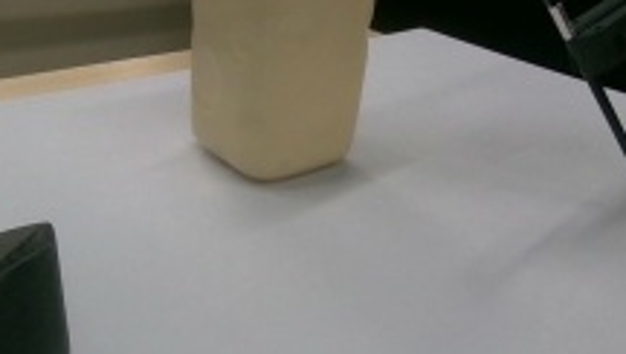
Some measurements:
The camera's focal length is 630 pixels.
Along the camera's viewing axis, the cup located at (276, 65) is 33 cm out.
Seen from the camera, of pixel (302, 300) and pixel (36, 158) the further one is pixel (36, 158).
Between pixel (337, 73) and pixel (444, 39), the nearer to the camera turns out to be pixel (337, 73).
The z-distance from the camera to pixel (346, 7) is 34 cm.
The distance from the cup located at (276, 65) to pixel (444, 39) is 42 cm.
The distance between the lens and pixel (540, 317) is 28 cm.
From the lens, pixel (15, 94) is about 49 cm away.
